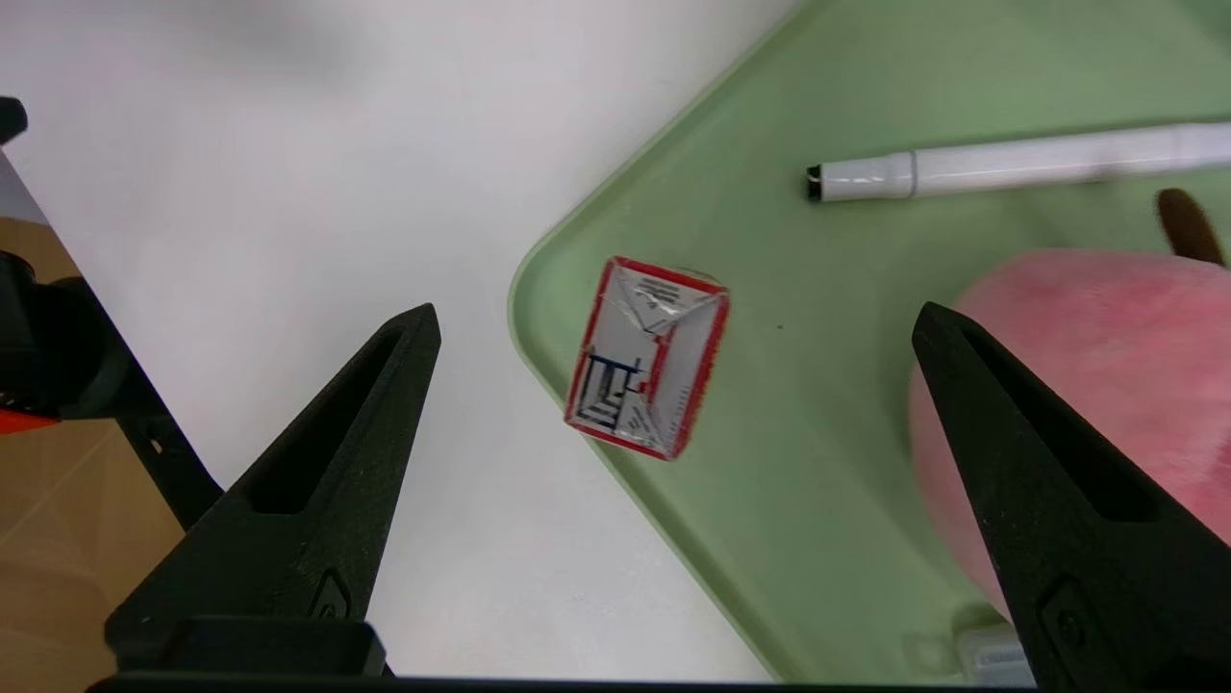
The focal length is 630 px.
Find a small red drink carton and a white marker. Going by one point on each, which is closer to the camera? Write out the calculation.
Small red drink carton: at (647, 357), depth: about 16.3 cm
White marker: at (1010, 164), depth: about 21.6 cm
Comparison: 16.3 < 21.6
Answer: small red drink carton
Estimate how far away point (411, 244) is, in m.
0.285
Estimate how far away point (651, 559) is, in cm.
25.5
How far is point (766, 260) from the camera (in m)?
0.248
